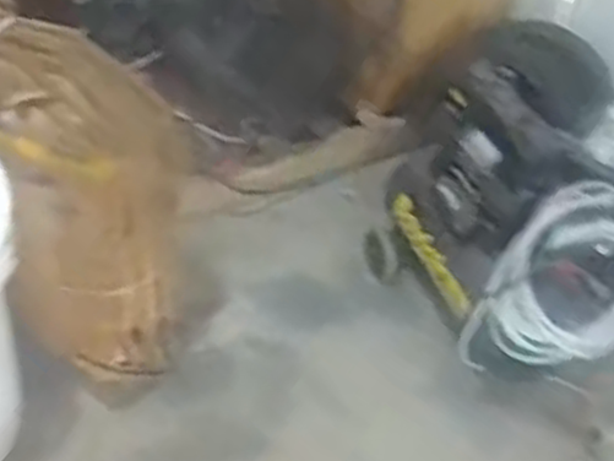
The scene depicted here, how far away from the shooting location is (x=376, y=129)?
2.02m

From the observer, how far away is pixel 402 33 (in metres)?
2.05

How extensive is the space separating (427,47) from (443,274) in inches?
23.26

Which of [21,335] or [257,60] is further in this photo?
[257,60]

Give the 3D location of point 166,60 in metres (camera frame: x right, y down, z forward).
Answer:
(-0.285, -0.344, 1.839)

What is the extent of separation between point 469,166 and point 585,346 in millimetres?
365

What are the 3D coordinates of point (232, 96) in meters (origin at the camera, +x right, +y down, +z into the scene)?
(-0.160, -0.286, 1.950)

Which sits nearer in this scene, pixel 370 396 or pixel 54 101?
pixel 54 101

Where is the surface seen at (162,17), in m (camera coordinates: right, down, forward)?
(-0.289, -0.426, 1.818)

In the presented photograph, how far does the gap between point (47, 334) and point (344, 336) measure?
540mm

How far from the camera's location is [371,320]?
167.2 cm

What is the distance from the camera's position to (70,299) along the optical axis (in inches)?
54.60

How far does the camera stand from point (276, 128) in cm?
200.6

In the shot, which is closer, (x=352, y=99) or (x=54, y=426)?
(x=54, y=426)

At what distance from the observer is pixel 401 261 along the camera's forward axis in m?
1.80

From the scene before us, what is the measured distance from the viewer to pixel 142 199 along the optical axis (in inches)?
54.27

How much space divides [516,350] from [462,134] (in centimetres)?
38.4

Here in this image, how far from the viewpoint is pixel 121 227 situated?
138.4cm

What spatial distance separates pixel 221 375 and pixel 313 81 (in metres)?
0.70

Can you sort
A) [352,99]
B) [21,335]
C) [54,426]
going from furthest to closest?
[352,99] > [54,426] > [21,335]

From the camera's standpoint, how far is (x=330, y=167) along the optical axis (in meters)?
1.98

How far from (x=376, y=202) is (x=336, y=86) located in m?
0.30

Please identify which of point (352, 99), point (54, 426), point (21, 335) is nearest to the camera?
point (21, 335)
